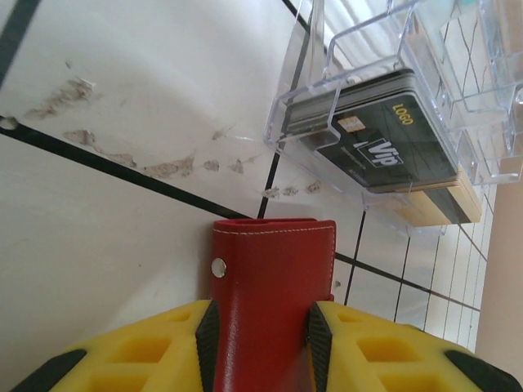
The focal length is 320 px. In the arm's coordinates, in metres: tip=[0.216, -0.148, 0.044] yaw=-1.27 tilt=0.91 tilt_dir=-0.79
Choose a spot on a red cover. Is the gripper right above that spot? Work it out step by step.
Red cover: pixel (279, 260)
Where the gripper would land: (189, 286)
Error right in the image ≈ 0.034 m
Error up in the image ≈ 0.005 m
Image right, in the arm's axes = (cos(yaw), sin(yaw)) = (cos(-1.27), sin(-1.27)) = (0.296, -0.955)
Image up, in the arm's axes = (-sin(yaw), cos(yaw)) = (0.955, 0.296)
Move = error right · image right + error up · image up = 0.034 · (0.296, -0.955) + 0.005 · (0.955, 0.296) = (0.015, -0.031) m
New position = tip + move = (0.216, -0.148) + (0.015, -0.031) = (0.231, -0.179) m
Distance to move = √(0.015² + (-0.031)²) = 0.034 m
Lined up (within 0.02 m)? 0.034 ≥ 0.02, so no
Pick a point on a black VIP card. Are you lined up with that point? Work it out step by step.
Black VIP card: pixel (389, 146)
Where the gripper would land: (189, 286)
Error right in the image ≈ 0.087 m
Error up in the image ≈ 0.054 m
Image right, in the arm's axes = (cos(yaw), sin(yaw)) = (cos(-1.27), sin(-1.27)) = (0.296, -0.955)
Image up, in the arm's axes = (-sin(yaw), cos(yaw)) = (0.955, 0.296)
Move = error right · image right + error up · image up = 0.087 · (0.296, -0.955) + 0.054 · (0.955, 0.296) = (0.077, -0.067) m
New position = tip + move = (0.216, -0.148) + (0.077, -0.067) = (0.293, -0.215) m
Distance to move = √(0.077² + (-0.067)²) = 0.102 m
Lined up (within 0.02 m)? 0.102 ≥ 0.02, so no
